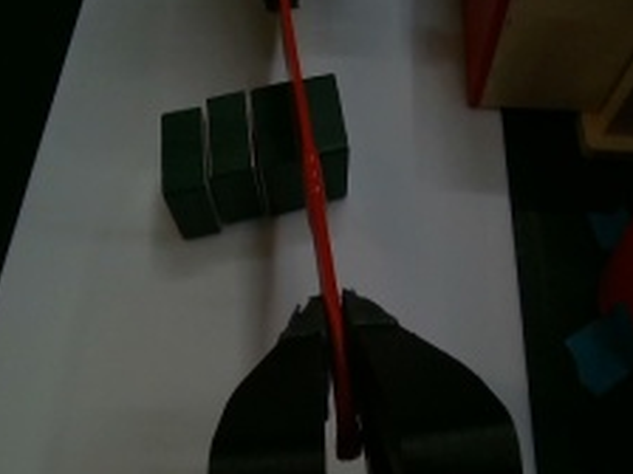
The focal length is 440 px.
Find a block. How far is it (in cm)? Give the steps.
Position in the image: (185, 167)
Opposite edges: (163, 178), (208, 171)
Apparent size = √((208 - 163)² + (178 - 171)²) = 46 px
True size ≈ 2.1 cm
Depth = focal length × true size / apparent size = 440 × 2.1 / 46 = 20.1 cm
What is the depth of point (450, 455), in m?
0.072
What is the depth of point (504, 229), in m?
0.245
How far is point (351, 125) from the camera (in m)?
0.267
